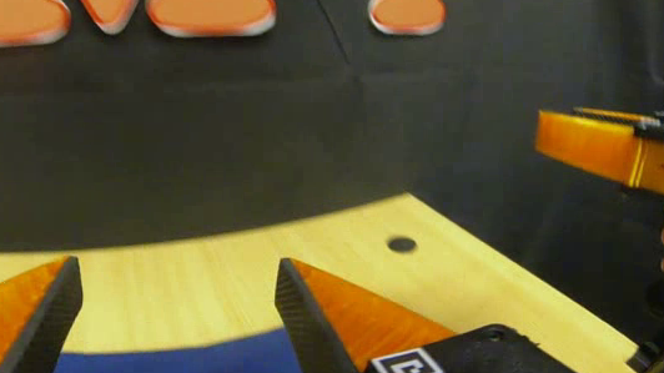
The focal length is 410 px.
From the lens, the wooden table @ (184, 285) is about 611 mm away.
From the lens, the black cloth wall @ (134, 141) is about 502 mm away.
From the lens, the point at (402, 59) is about 649 mm away.
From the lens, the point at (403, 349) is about 106 mm away.
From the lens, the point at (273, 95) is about 572 mm away.
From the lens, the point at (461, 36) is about 651 mm away.
